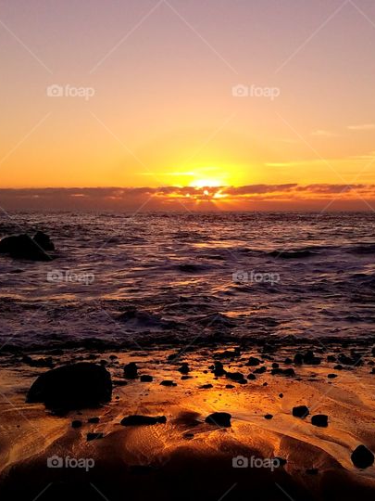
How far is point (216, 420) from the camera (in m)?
5.916
